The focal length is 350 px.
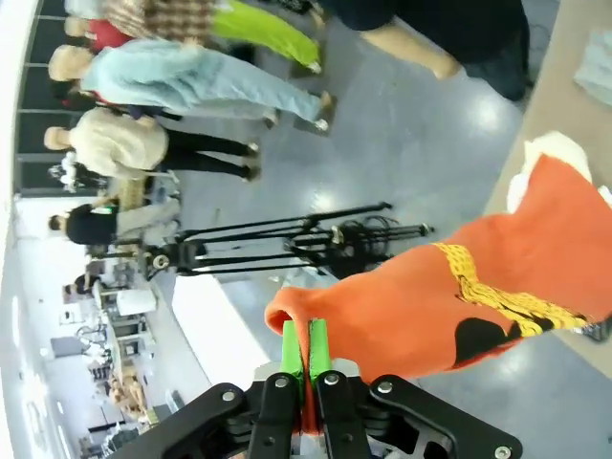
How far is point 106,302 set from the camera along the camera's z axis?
5184 millimetres

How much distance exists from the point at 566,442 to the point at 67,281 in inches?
258.52

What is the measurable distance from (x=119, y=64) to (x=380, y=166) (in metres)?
1.482

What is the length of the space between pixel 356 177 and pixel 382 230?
2.147 ft

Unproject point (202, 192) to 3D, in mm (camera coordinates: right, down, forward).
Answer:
(-1113, -412, 3655)

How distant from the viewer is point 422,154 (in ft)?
5.722

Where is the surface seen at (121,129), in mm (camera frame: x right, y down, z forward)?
(-1248, -690, 2073)

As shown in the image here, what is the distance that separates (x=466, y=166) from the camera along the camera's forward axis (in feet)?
5.113

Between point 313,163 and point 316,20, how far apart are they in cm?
108.4

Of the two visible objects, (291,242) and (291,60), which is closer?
(291,242)

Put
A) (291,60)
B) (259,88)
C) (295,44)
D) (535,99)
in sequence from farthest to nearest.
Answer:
(291,60), (295,44), (259,88), (535,99)

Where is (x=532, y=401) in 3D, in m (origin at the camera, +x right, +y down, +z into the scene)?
(1.119, 0.838, 1.282)

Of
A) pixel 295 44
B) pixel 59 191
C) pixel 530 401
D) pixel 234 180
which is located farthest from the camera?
pixel 59 191

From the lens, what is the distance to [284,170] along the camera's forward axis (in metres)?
2.606

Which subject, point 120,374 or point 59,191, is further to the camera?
point 120,374

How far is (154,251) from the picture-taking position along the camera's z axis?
0.943m

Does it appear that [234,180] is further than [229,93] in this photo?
Yes

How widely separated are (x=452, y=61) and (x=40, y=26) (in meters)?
5.489

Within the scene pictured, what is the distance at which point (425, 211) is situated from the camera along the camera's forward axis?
1.753 m

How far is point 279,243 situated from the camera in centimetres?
268.4

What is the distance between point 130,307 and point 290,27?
483.8cm

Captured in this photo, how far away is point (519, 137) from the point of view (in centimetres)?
63.3

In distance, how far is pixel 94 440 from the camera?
4772 millimetres
